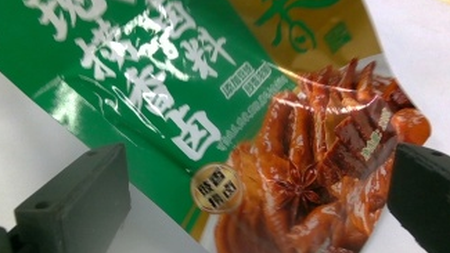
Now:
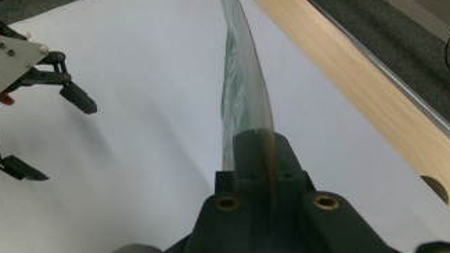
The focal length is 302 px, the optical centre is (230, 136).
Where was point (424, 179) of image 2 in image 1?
out of view
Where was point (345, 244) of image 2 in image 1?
on the gripper
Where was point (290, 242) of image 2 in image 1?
on the gripper
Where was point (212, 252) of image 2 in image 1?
on the gripper
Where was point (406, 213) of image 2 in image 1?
out of view
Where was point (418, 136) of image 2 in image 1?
out of view
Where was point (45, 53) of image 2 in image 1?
out of view
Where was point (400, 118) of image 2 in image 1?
out of view
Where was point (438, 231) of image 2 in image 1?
out of view
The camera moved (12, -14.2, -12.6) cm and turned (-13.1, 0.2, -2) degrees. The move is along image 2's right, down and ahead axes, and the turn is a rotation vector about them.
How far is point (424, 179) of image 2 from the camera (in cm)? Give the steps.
In image 1: out of view, so can't triangulate
Depth ≈ 39.0 cm
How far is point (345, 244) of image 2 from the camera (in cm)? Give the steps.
In image 1: it moves with the camera, so can't triangulate
Depth ≈ 5.8 cm
